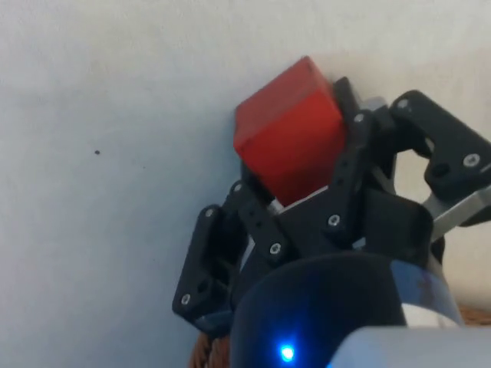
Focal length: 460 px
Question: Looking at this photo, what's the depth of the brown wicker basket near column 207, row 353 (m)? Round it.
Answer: 0.28 m

